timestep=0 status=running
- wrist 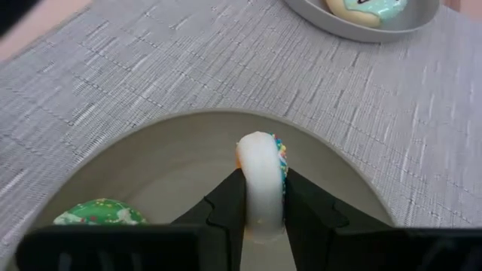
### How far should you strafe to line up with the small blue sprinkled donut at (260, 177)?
3 mm to the left.

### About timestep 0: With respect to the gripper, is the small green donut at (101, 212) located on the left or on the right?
Left.

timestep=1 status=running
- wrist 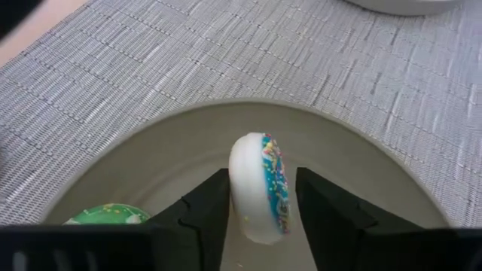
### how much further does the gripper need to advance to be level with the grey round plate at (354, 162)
About 26 mm.

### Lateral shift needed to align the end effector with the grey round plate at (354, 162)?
52 mm to the right.

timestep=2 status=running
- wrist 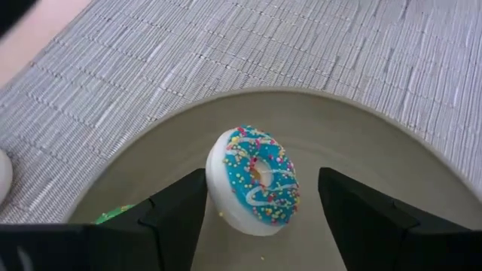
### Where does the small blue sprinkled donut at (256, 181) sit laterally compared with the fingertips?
5 mm to the left.

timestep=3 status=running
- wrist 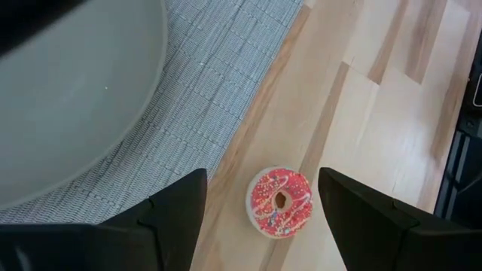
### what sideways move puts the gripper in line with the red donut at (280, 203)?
16 mm to the right.

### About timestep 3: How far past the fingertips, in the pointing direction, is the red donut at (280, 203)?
About 46 mm.

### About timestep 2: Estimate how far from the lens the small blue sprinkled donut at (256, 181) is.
About 99 mm.

